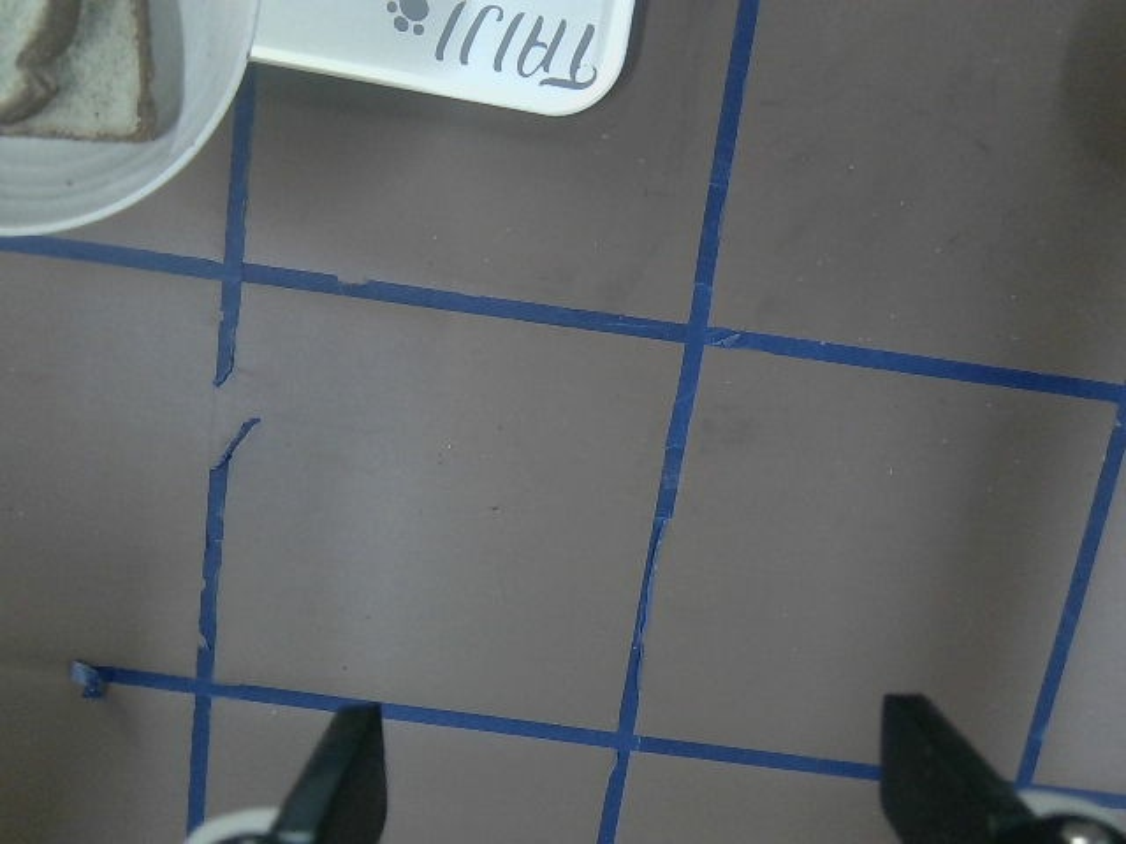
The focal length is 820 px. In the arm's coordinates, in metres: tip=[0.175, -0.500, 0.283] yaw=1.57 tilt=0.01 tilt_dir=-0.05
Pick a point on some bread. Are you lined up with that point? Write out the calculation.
Bread: at (76, 60)
Where the gripper would land: (590, 465)
Error right in the image ≈ -0.216 m
Error up in the image ≈ 0.192 m
Image right, in the arm's axes = (cos(yaw), sin(yaw)) = (cos(1.57), sin(1.57)) = (0.001, 1.000)
Image up, in the arm's axes = (-sin(yaw), cos(yaw)) = (-1.000, 0.001)
Move = error right * image right + error up * image up = -0.216 * (0.001, 1.000) + 0.192 * (-1.000, 0.001) = (-0.192, -0.216) m
New position = tip + move = (0.175, -0.500) + (-0.192, -0.216) = (-0.017, -0.716) m
Distance to move = sqrt((-0.192)^2 + (-0.216)^2) = 0.289 m
Lined up (within 0.02 m)? 0.289 >= 0.02, so no
